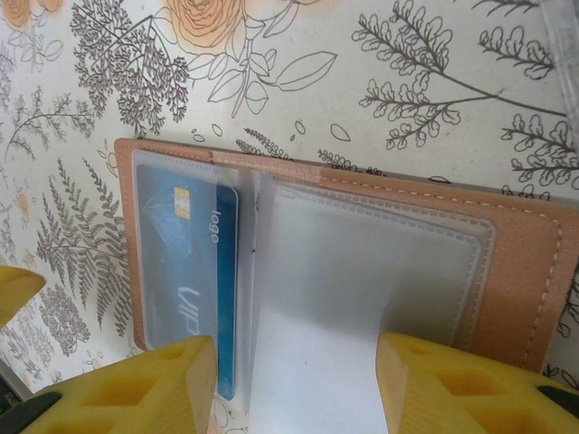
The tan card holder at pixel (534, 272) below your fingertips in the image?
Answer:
No.
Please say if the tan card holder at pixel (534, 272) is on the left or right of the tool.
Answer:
Right, that's it.
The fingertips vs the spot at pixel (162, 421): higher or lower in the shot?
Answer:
In the shot, the fingertips appear higher than the spot at pixel (162, 421).
